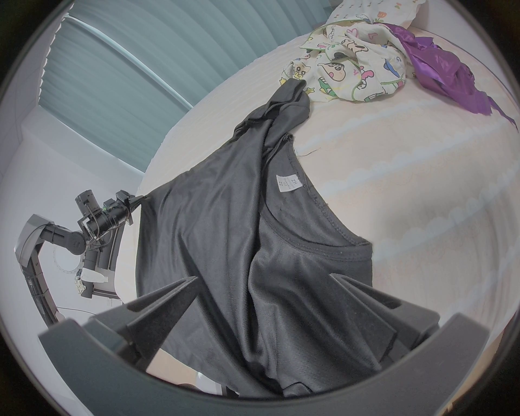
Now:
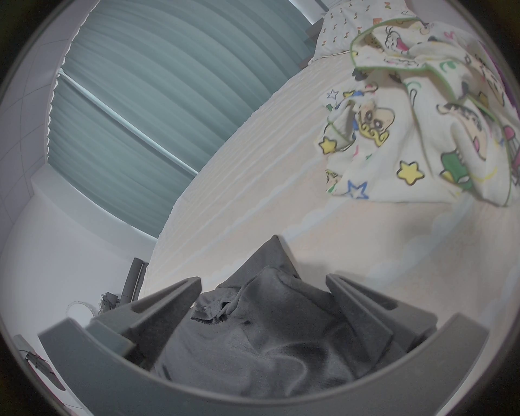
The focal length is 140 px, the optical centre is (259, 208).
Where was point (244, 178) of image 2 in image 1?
[238, 101]
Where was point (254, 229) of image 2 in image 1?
[240, 120]
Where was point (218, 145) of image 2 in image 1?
[217, 82]
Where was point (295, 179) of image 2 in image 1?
[266, 98]
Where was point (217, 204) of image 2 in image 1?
[215, 118]
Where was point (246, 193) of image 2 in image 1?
[238, 108]
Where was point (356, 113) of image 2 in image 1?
[294, 67]
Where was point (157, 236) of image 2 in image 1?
[144, 169]
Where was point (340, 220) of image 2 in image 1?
hidden
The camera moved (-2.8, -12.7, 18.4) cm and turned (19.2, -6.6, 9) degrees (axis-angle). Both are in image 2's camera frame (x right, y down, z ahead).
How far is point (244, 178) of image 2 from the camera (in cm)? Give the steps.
Same point in image 1: (238, 101)
Lens distortion: too large to triangulate
Depth by eye ≈ 32.1 cm
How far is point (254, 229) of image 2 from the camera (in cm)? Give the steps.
Same point in image 1: (240, 120)
Lens distortion: too large to triangulate
Depth by eye ≈ 19.6 cm
